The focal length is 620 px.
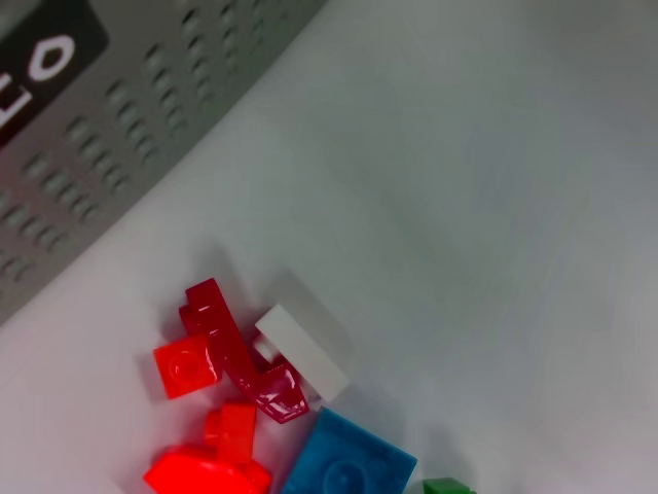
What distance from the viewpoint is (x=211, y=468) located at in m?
0.176

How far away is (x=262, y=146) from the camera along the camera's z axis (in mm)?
203

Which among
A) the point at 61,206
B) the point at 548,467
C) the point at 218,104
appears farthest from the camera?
the point at 548,467

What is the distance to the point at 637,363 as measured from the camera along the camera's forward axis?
0.681 feet

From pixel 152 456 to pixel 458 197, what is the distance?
12.6 cm

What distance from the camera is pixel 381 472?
18.5 centimetres

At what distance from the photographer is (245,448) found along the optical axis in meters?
0.179

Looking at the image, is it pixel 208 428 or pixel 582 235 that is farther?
pixel 582 235

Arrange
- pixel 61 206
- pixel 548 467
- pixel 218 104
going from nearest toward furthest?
pixel 61 206
pixel 218 104
pixel 548 467

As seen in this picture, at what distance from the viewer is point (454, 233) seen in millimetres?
207

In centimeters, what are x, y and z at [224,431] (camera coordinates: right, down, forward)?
(-2.8, 5.1, 17.8)

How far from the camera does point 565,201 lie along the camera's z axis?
21.3cm

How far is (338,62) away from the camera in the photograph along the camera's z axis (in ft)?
0.688

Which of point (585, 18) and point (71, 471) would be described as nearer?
point (71, 471)

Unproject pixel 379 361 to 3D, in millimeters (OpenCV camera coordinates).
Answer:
(18, 35, 198)

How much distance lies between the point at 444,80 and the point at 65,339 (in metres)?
0.147

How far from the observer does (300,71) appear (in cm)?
20.7

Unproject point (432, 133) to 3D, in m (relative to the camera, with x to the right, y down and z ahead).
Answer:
(0.037, -0.040, 0.210)

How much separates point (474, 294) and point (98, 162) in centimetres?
12.4

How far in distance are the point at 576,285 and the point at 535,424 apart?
4.7cm

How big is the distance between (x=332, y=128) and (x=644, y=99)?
11.2 cm

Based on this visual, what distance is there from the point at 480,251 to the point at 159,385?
11.0 cm
